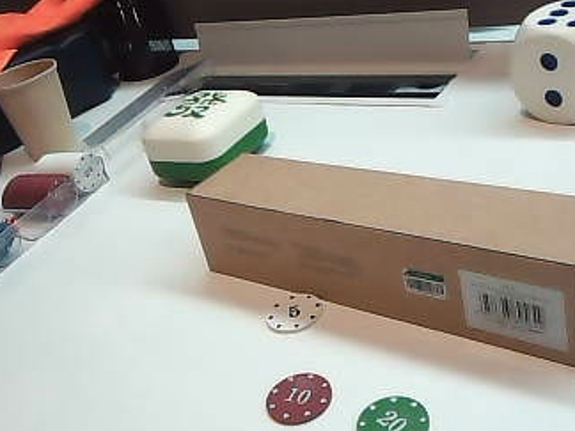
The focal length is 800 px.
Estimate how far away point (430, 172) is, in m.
0.652
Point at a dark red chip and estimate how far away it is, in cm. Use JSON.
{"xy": [300, 396], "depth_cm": 46.3}
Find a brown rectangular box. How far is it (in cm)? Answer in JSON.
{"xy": [416, 250], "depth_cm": 46.2}
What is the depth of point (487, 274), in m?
0.438
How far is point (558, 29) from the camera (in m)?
0.634
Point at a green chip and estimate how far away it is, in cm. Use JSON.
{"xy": [393, 423], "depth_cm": 42.8}
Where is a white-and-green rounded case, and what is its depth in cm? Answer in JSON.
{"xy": [203, 135], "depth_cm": 69.7}
